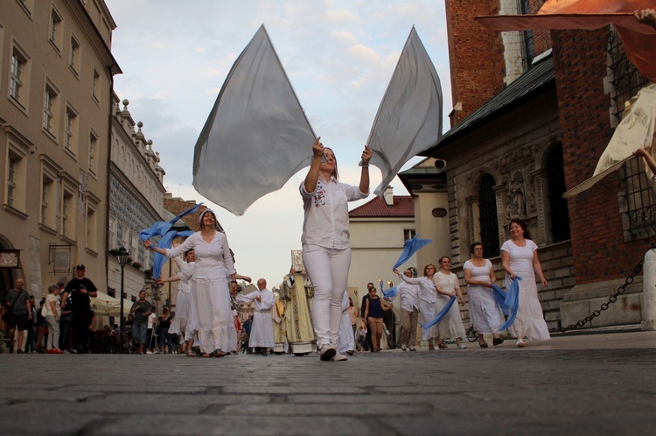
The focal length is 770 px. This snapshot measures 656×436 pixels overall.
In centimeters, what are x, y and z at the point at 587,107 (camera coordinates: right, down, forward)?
(634, -270, 1872)

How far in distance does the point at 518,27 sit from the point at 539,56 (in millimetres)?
24777

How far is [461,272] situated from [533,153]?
6047mm

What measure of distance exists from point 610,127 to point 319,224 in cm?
1162

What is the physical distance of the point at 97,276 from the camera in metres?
32.9

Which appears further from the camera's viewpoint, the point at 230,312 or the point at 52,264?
the point at 52,264

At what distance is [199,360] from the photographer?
9.27 m

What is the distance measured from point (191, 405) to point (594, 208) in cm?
1686

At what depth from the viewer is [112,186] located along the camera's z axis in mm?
37844

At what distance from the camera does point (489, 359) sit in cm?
762

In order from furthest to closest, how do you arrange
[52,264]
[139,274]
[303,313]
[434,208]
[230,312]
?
[139,274] > [434,208] > [52,264] > [303,313] > [230,312]

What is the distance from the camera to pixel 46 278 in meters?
26.4

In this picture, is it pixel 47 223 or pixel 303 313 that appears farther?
pixel 47 223

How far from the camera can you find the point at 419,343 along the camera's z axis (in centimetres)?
2745

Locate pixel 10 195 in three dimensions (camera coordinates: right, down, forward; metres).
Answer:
(-10.05, -0.70, 24.20)

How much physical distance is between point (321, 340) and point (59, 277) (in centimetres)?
2125

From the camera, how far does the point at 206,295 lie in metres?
10.9

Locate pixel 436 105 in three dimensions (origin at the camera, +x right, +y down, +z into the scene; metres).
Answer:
(1.38, -1.43, 9.77)

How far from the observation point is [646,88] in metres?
11.0

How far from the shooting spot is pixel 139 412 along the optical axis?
2504 mm

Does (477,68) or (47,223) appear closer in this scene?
(47,223)

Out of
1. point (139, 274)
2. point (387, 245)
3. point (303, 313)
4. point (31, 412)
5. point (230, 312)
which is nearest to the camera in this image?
point (31, 412)

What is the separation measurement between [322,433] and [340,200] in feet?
21.8
